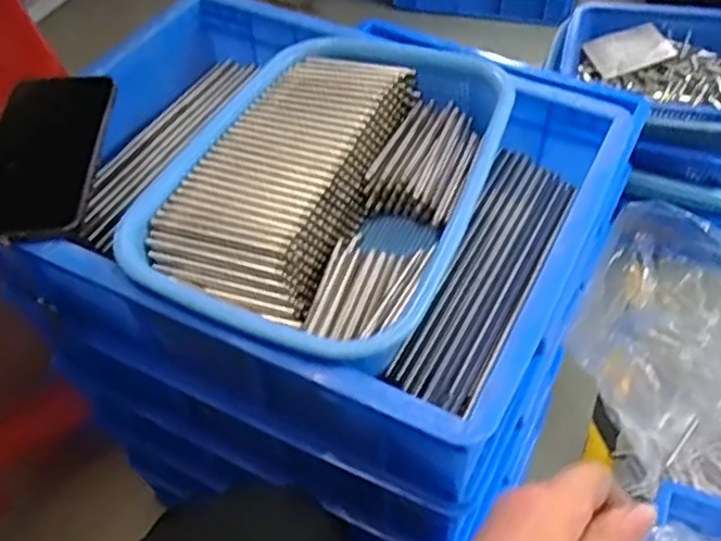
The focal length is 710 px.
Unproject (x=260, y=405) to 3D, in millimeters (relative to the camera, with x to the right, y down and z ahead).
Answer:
(-70, 94, 497)

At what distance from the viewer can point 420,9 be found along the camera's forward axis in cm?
152.0

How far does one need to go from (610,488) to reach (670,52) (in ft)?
2.750

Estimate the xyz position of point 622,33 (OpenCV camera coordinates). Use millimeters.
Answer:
(387, -351, 1020)

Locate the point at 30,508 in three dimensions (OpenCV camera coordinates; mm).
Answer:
(-398, 288, 882)

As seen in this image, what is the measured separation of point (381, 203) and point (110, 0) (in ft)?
4.060

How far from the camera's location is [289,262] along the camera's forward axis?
1.498 feet

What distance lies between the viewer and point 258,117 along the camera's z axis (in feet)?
1.763

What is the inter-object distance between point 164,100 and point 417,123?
0.758 feet

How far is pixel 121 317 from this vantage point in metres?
0.514

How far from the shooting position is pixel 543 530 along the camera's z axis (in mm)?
314

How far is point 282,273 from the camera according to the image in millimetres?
452

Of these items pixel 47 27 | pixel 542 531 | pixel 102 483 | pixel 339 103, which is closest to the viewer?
pixel 542 531

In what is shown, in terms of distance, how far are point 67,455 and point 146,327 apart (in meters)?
0.442

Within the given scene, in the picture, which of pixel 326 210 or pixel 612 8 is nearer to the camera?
pixel 326 210

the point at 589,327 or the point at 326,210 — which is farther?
the point at 589,327

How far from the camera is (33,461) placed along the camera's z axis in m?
0.872

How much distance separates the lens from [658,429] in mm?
870

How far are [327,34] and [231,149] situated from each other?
14.6cm

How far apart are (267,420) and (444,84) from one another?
0.965 feet

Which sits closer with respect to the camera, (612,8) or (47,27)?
(612,8)

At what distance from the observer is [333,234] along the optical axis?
505 mm

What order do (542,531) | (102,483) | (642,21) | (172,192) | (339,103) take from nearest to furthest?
(542,531), (172,192), (339,103), (102,483), (642,21)
